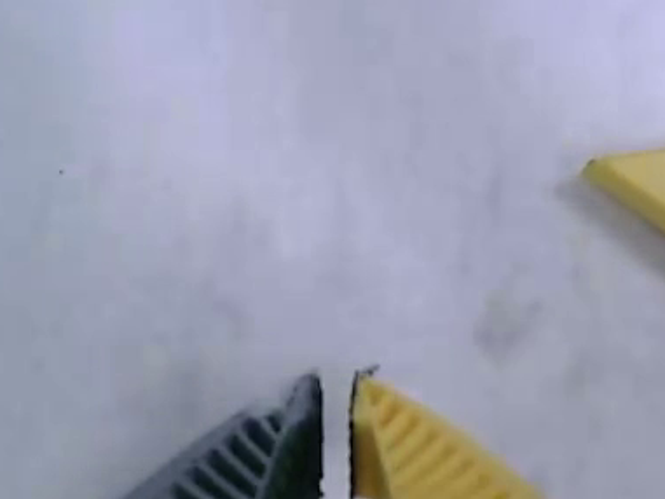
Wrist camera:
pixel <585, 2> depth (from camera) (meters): 0.148
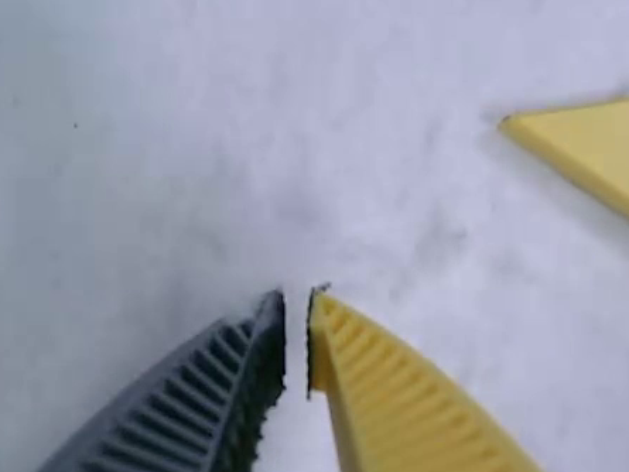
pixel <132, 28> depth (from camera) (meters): 0.146
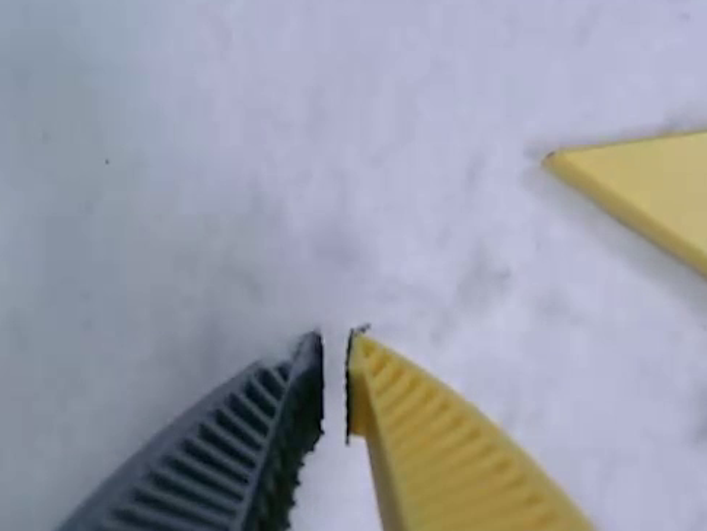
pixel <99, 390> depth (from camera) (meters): 0.141
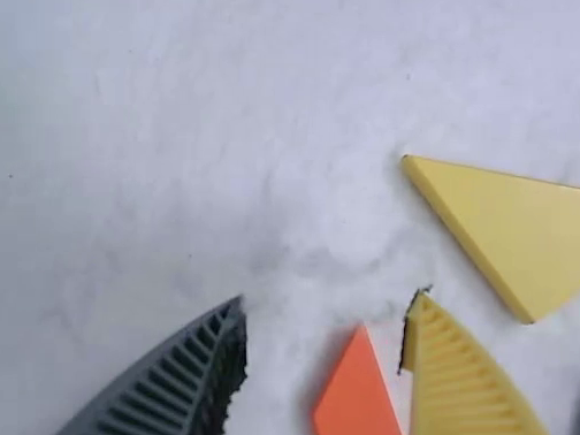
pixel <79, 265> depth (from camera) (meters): 0.156
